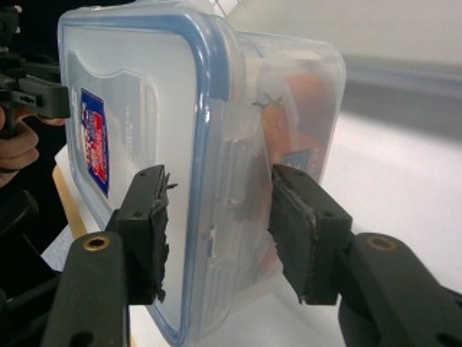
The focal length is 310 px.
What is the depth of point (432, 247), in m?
0.157
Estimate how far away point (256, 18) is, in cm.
34.9
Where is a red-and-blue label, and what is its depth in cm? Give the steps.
Position in the image: (93, 106)
Edge pixels: (91, 95), (99, 189)
Size in pixels = √((99 - 91)² + (189 - 95)²) = 94 px
Actual size ≈ 6.7 cm
Distance = focal length · actual size / size in pixels = 310 · 6.7 / 94 = 22.1 cm
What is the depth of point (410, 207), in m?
0.172
